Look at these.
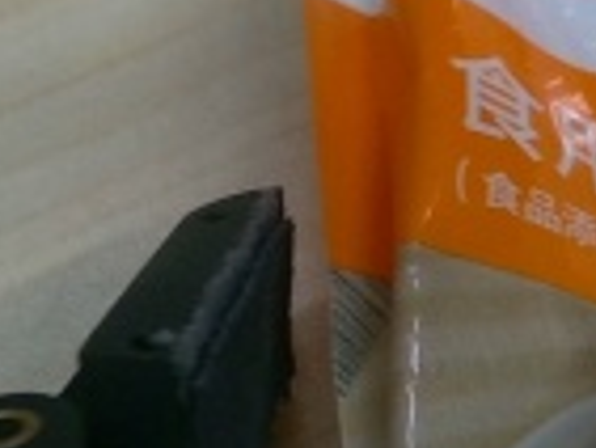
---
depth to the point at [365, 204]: 10.7 cm.
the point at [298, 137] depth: 13.1 cm.
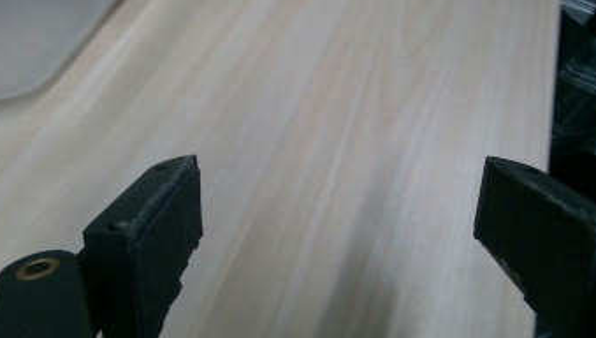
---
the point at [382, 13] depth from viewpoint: 18.4 cm.
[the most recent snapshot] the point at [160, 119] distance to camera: 15.0 cm.
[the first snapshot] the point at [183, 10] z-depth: 14.3 cm.
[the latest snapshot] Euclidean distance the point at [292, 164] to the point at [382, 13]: 9.4 cm.
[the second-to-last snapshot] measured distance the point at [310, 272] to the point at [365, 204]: 1.1 cm.
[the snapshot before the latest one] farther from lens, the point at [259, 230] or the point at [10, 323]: The point at [10, 323].
